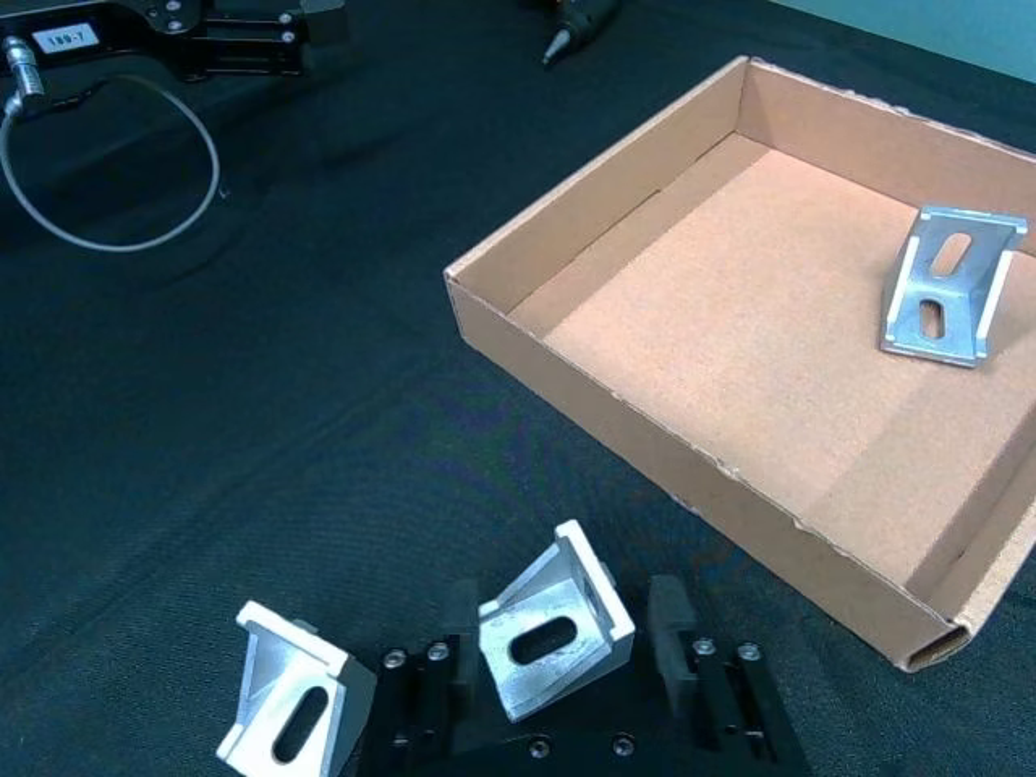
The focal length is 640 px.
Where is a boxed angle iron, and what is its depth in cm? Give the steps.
Position in the image: (947, 292)
Opposite edges: (929, 358), (972, 210)
Size in the image = √((972 − 929)² + (358 − 210)²) = 154 px
Real size ≈ 5.6 cm
Depth = focal length × real size / size in the image = 640 × 5.6 / 154 = 23.3 cm
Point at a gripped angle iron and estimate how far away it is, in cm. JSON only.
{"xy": [549, 649], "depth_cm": 19.7}
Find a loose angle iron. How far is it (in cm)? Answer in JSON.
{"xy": [288, 709], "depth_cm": 19.0}
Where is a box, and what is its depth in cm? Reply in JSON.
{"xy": [680, 470], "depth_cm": 20.8}
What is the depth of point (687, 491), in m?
0.215
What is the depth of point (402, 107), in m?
0.392
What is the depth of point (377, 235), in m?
0.323
